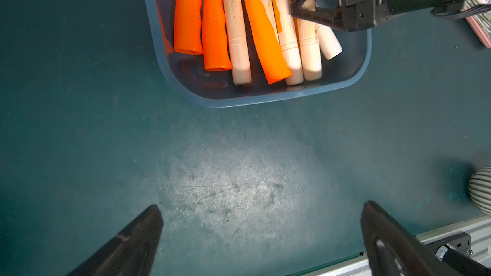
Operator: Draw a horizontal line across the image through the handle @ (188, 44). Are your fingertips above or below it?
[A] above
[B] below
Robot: [B]
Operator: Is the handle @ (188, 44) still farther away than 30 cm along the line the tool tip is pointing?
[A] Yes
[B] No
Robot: [B]
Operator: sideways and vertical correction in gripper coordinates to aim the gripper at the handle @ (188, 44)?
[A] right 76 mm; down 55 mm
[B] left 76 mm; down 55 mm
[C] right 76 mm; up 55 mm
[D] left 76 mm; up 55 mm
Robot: [D]
